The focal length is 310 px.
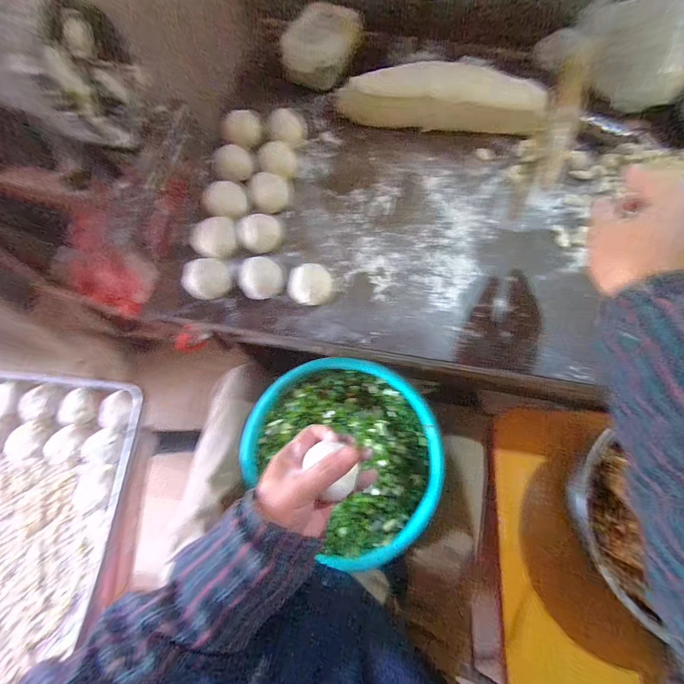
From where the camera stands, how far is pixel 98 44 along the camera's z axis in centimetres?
32.1

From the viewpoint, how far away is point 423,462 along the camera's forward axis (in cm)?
44.9

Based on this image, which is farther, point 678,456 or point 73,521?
point 73,521

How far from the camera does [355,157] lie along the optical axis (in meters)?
0.470

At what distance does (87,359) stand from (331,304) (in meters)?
1.109

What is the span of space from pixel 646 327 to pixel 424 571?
0.371m

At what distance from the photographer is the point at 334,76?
49.7cm

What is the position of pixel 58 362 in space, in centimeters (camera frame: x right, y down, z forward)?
(-94.1, 6.8, 102.2)

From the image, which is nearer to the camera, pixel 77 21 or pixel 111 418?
pixel 77 21

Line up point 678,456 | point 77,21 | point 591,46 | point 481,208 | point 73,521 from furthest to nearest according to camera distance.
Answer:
point 73,521 → point 591,46 → point 481,208 → point 77,21 → point 678,456

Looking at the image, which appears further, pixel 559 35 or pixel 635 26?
pixel 559 35

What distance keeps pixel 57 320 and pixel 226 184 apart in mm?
846

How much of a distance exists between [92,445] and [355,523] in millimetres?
535

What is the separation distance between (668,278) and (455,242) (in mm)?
233

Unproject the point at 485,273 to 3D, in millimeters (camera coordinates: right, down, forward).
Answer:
(194, -92, 415)

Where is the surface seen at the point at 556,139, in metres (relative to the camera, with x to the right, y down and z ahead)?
(0.299, -0.283, 0.430)

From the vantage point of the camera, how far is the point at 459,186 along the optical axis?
1.506 ft

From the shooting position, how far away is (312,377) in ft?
1.614

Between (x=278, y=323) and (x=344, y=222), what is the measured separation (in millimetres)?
173

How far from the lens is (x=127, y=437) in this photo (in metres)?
0.579

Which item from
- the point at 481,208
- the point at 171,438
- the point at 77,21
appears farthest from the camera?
the point at 171,438

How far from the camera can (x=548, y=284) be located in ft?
1.367

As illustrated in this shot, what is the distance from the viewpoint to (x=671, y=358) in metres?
0.212
